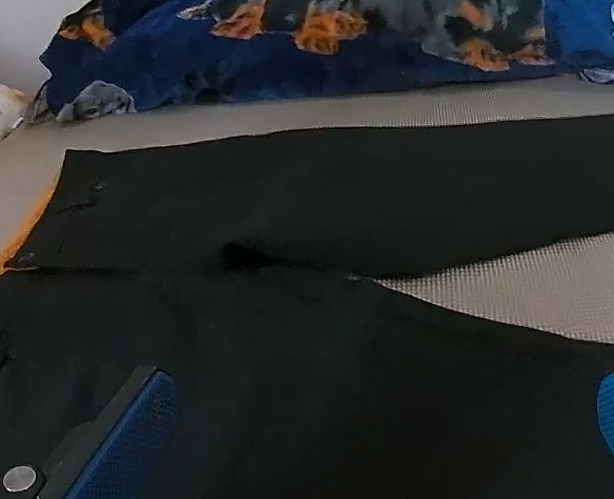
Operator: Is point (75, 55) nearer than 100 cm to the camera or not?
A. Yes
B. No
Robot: A. Yes
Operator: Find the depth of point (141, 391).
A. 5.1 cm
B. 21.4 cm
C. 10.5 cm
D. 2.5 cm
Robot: C. 10.5 cm
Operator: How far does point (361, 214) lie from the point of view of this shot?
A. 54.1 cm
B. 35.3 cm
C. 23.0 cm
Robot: B. 35.3 cm
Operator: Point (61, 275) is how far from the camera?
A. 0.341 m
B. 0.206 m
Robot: A. 0.341 m
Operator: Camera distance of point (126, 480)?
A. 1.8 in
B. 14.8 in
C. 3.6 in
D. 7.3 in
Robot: C. 3.6 in
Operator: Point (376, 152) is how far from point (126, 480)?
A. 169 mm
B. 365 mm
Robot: B. 365 mm
